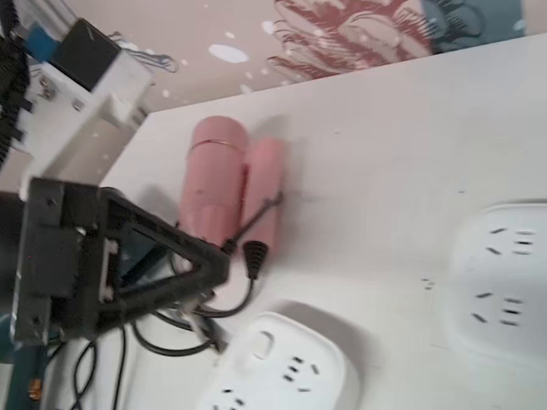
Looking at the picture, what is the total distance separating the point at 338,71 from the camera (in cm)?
54.9

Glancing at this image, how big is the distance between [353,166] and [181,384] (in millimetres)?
244

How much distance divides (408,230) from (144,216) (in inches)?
8.31

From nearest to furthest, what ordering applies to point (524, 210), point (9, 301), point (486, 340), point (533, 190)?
point (9, 301) → point (486, 340) → point (524, 210) → point (533, 190)

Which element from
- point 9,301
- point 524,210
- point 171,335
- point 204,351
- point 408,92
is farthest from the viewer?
point 408,92

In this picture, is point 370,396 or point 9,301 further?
point 370,396

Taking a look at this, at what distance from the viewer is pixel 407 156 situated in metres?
0.374

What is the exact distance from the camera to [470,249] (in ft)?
0.855

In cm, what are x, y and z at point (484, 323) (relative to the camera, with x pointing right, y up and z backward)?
(11.5, -6.1, -23.0)

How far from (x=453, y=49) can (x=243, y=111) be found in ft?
0.876

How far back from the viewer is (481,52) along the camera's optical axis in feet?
1.337

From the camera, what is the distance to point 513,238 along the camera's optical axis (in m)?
0.250

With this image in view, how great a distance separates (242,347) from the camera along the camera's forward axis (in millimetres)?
299

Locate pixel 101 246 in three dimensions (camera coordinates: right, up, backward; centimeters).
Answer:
(-8.0, -1.8, -18.5)

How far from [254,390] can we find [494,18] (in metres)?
0.395

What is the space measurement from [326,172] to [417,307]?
0.168m

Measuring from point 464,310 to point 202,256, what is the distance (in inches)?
5.97

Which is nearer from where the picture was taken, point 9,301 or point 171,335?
point 9,301

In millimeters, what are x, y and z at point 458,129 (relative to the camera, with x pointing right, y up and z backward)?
(157, 59, -365)

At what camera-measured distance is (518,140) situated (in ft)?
1.075

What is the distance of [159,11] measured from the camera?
61.0 centimetres

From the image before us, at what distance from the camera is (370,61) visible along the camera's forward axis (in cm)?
51.9

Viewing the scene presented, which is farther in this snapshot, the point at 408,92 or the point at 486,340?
the point at 408,92
